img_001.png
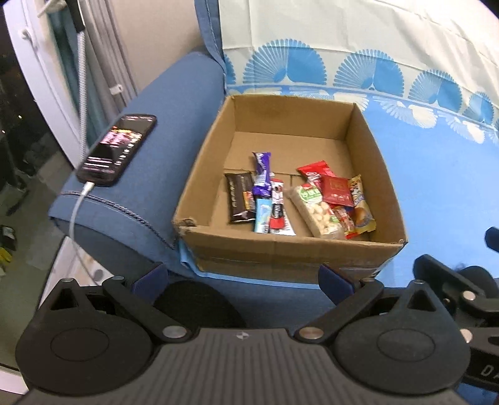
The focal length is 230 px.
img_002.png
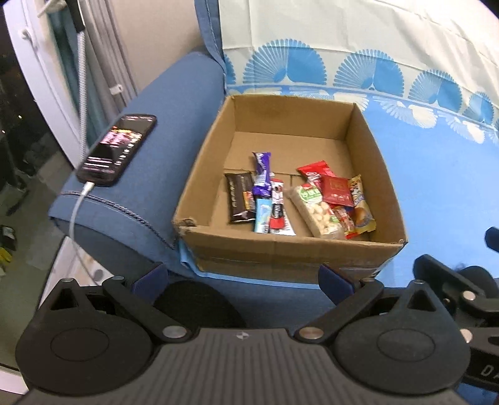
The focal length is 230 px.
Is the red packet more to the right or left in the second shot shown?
Right
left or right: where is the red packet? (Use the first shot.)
Right
